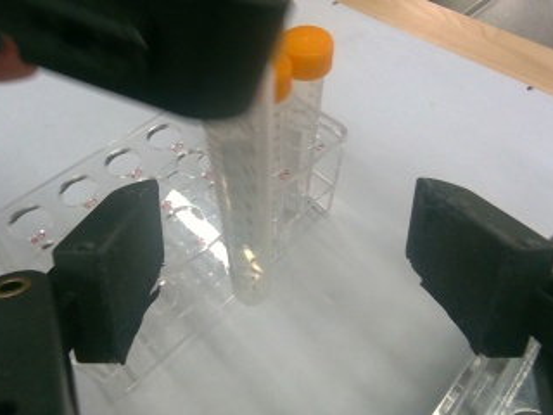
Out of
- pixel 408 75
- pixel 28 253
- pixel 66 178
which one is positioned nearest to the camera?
pixel 28 253

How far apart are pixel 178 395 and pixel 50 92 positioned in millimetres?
271

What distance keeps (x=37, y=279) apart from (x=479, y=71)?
359 mm

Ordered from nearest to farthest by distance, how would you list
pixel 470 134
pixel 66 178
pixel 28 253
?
pixel 28 253, pixel 66 178, pixel 470 134

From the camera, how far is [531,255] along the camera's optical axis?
0.072m

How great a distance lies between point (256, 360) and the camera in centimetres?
19.3

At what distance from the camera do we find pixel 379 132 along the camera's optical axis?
11.20 inches

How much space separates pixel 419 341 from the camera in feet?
0.653

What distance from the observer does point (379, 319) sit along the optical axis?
0.206m

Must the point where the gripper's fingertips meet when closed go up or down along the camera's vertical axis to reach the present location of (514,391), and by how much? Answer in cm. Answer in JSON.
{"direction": "down", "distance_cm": 5.0}

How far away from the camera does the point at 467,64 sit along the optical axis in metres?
0.329

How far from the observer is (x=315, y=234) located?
235 mm

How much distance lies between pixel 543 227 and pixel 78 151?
31.9 cm

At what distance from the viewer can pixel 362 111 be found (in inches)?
11.67

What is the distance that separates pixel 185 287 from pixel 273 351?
59mm

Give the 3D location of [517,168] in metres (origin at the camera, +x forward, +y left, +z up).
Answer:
(0.265, -0.165, 0.027)

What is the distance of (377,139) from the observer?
280mm

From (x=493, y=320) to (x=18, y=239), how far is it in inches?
6.75

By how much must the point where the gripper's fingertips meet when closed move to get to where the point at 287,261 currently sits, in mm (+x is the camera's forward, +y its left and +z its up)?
(112, -3, -26)

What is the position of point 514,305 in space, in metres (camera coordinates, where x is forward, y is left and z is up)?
(0.076, -0.047, -0.019)

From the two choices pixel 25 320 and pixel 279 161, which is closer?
pixel 25 320

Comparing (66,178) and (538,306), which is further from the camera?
(66,178)

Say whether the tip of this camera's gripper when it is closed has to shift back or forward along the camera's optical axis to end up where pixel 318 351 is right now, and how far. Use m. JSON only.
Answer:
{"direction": "forward", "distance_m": 0.083}

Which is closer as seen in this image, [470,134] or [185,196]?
[185,196]

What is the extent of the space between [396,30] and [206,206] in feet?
0.968

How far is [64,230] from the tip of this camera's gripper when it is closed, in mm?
104

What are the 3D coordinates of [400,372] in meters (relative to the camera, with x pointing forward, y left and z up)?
(0.190, -0.062, -0.083)
